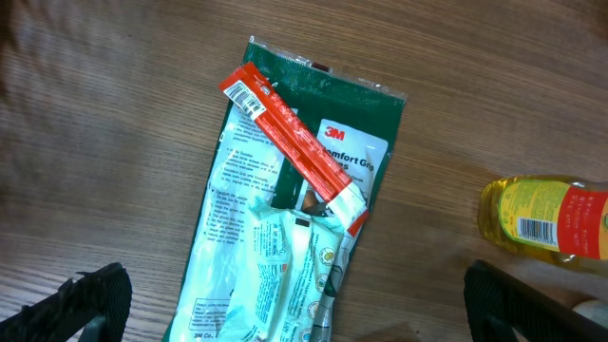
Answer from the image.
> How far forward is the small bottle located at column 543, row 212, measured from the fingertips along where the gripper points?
11.2 cm
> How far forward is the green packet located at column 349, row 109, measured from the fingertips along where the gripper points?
18.3 cm
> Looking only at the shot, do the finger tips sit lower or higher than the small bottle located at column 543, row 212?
lower
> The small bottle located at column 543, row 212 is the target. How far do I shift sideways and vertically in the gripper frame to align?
right by 17.0 cm, then down by 4.9 cm
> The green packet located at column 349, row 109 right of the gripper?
yes
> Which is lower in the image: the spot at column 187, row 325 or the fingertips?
the spot at column 187, row 325
